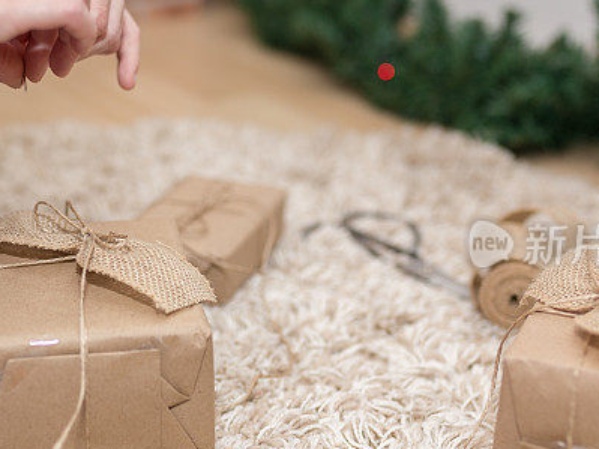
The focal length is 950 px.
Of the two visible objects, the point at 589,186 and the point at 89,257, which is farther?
the point at 589,186

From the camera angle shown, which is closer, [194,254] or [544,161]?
[194,254]

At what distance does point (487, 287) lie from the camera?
39.8 inches

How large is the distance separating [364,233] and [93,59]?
1.02 m

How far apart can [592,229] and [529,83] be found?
68cm

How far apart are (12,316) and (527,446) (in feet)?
1.30

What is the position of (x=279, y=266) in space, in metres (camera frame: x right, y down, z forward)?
(-0.02, 0.05, 1.14)

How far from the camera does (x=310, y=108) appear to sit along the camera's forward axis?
182 cm

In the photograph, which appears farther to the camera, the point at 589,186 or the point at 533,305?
the point at 589,186

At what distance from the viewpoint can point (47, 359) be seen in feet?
2.25

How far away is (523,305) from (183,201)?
0.42 metres

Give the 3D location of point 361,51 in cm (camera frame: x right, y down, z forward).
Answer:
(12, -33, 185)

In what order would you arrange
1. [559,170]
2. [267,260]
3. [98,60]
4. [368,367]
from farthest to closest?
[98,60] > [559,170] > [267,260] > [368,367]

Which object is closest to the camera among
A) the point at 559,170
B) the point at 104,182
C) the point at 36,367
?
the point at 36,367

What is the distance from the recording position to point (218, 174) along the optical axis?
141 cm

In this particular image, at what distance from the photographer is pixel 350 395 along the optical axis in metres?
0.89

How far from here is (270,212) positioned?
3.65 ft

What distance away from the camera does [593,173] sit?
62.4 inches

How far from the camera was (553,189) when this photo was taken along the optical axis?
1422 millimetres

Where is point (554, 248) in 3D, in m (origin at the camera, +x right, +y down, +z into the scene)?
(0.25, 0.02, 0.97)

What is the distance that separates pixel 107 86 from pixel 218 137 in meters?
0.42

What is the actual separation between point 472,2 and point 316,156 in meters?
0.65

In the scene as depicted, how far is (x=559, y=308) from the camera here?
0.75 metres
